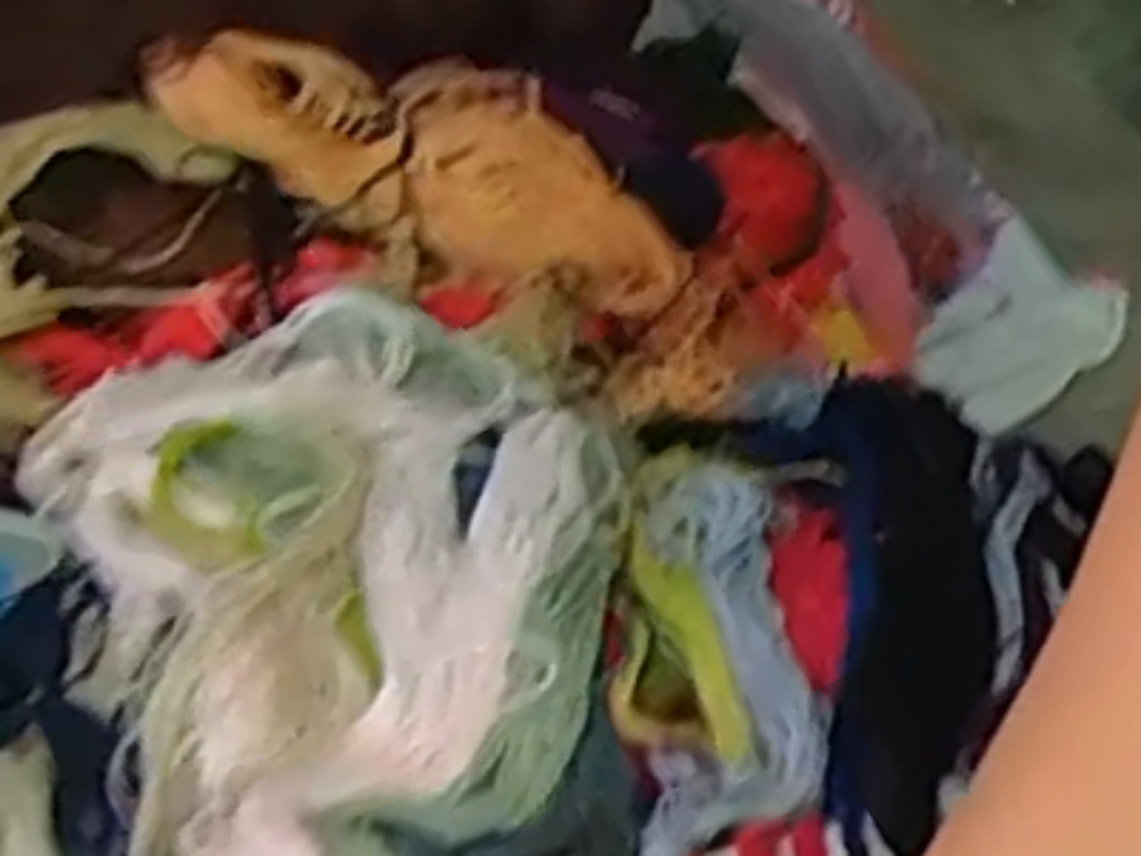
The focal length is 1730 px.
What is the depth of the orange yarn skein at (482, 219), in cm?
67.5
